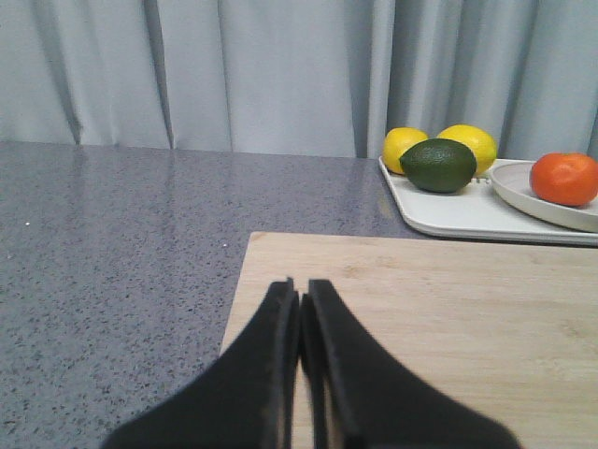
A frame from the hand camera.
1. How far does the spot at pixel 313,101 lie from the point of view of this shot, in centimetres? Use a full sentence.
Seen from the camera, the spot at pixel 313,101 lies at a depth of 67.2 cm.
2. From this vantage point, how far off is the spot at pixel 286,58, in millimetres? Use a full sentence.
Looking through the camera, the spot at pixel 286,58 is about 650 mm away.
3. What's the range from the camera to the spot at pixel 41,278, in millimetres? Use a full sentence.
The spot at pixel 41,278 has a depth from the camera of 342 mm.
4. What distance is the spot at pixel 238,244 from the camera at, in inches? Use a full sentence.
Measured from the camera, the spot at pixel 238,244 is 16.1 in away.
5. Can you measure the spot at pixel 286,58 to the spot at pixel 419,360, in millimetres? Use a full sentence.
The 3D distance between the spot at pixel 286,58 and the spot at pixel 419,360 comes to 498 mm.
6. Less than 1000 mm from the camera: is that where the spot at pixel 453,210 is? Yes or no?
Yes
